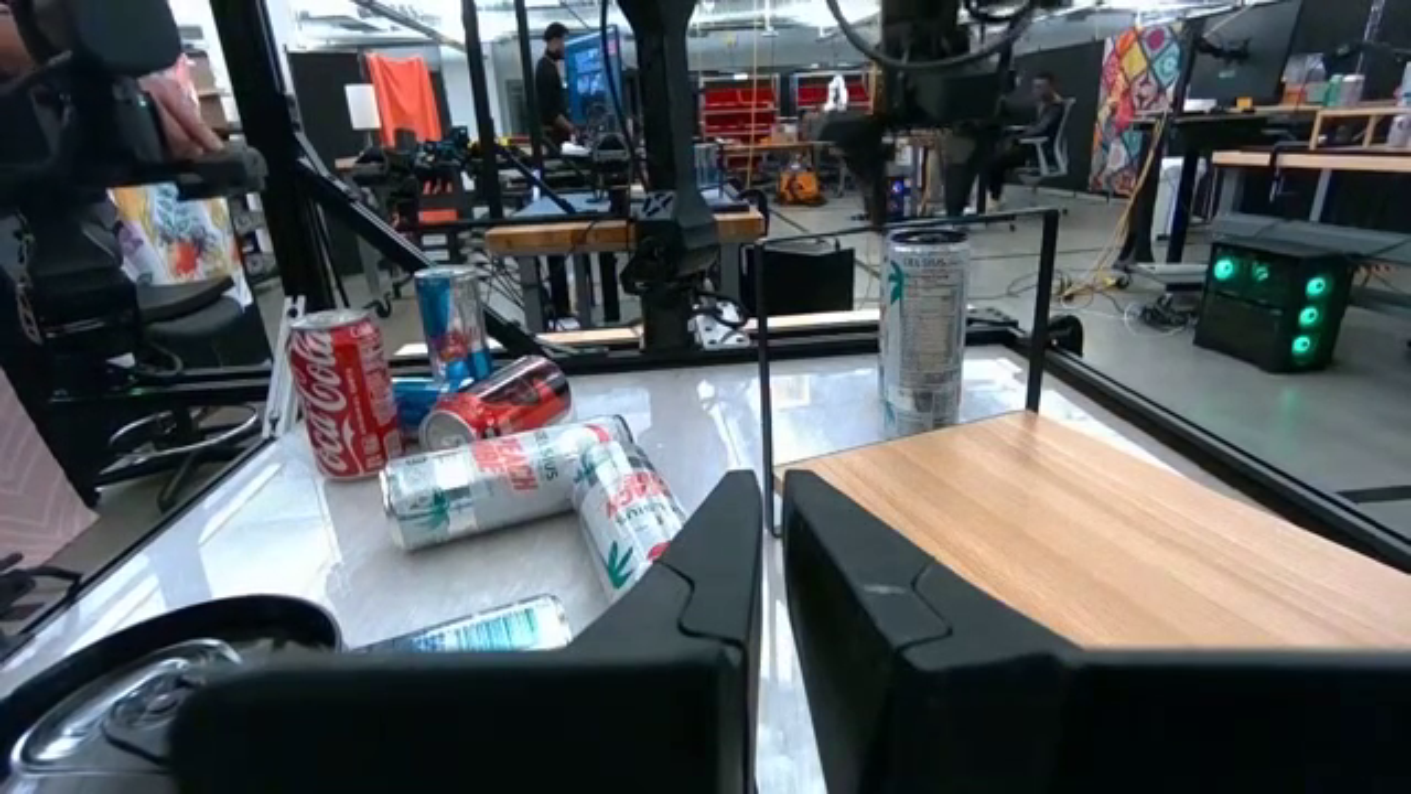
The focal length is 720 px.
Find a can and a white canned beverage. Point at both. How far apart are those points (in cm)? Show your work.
Can: at (340, 373), depth ≈ 51.8 cm
White canned beverage: at (629, 508), depth ≈ 36.4 cm
Difference across the image ≈ 23.8 cm
Depth difference = 51.8 − 36.4 = 15.4 cm
Distance = √(difference across the image² + depth difference²) = √(23.8² + 15.4²) = 28.3 cm
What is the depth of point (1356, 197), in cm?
318.2
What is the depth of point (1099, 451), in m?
0.42
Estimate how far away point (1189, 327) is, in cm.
339.3
